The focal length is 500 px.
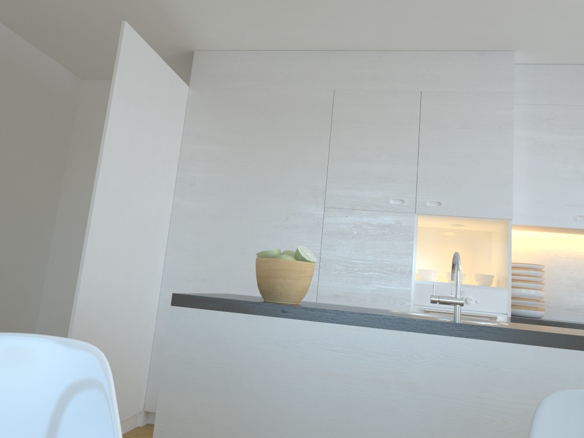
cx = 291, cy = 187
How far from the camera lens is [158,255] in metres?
3.46

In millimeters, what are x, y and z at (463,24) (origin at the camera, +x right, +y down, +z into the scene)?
(1070, -1014, 3152)

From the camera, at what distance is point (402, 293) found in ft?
10.6

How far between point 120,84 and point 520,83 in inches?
105

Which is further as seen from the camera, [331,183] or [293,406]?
[331,183]

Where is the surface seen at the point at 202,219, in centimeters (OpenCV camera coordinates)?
(-64, 23, 357)

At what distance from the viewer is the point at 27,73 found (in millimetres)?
4029

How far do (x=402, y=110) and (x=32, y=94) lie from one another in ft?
9.65

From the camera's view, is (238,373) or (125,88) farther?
(125,88)

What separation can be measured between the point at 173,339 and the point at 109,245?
4.68ft

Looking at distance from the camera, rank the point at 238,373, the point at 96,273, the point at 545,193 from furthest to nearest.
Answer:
the point at 545,193, the point at 96,273, the point at 238,373

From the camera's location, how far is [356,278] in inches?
130

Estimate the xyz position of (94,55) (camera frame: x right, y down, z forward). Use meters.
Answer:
(-1.62, -1.08, 4.14)

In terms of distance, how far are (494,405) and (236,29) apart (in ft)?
9.35

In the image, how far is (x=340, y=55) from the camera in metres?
3.63

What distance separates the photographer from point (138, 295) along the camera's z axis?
10.5ft

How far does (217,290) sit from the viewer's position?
136 inches

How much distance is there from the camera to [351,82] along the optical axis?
3.58 metres

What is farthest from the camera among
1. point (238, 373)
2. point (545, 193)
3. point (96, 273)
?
point (545, 193)

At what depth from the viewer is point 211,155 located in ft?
12.0

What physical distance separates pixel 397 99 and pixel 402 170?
1.65ft

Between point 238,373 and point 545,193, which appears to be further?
point 545,193

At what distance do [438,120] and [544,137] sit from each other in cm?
75
